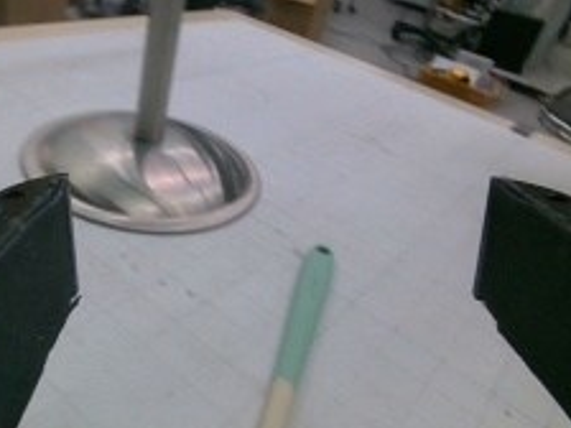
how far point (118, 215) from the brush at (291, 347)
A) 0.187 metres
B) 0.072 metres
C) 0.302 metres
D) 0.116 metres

D

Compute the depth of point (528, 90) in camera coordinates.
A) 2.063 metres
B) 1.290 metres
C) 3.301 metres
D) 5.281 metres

C

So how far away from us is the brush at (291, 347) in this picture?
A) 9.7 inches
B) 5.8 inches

A

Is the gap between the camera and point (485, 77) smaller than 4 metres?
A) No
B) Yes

B

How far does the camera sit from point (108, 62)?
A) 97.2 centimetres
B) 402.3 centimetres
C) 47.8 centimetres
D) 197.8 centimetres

C

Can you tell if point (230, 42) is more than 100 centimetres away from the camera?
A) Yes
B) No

B

